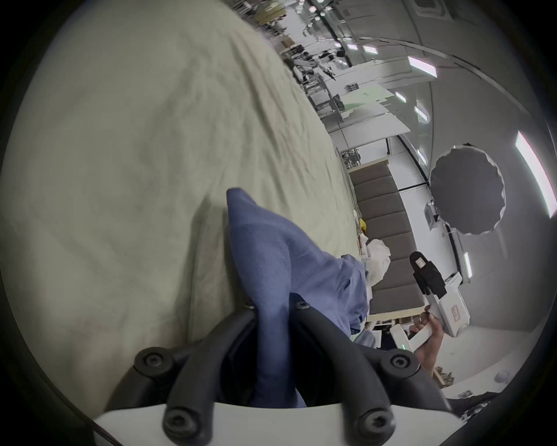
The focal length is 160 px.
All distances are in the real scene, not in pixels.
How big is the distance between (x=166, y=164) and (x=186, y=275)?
7.0 cm

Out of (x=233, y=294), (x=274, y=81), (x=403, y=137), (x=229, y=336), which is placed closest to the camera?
(x=229, y=336)

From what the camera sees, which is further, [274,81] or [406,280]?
[406,280]

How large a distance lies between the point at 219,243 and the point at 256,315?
0.186 ft

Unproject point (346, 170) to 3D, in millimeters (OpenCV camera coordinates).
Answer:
(527, -411, 1180)

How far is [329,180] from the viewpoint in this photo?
0.509 m

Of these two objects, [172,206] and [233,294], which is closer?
[172,206]

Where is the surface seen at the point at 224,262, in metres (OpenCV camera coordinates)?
(-0.039, 0.028, 0.111)

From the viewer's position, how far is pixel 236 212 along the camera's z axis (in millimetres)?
105

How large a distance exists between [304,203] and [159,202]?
21.8 centimetres

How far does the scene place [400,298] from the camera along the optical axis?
2.428 feet

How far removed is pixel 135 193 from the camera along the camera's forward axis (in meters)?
0.066

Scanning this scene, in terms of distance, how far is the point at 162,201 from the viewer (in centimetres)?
8.0

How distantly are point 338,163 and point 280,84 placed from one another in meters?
0.625

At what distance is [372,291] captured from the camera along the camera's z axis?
860 millimetres

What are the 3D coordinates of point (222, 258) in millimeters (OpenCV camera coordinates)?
(-40, 25, 111)

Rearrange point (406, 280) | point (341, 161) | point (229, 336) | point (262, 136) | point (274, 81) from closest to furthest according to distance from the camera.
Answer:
1. point (229, 336)
2. point (262, 136)
3. point (274, 81)
4. point (406, 280)
5. point (341, 161)

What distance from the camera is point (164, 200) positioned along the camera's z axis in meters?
0.081

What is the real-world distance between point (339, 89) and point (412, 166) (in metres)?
5.096

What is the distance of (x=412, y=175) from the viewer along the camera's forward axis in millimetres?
5751

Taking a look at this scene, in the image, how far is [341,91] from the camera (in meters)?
3.999

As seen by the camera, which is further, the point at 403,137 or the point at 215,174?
the point at 403,137

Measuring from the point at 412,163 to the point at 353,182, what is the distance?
791.1 centimetres
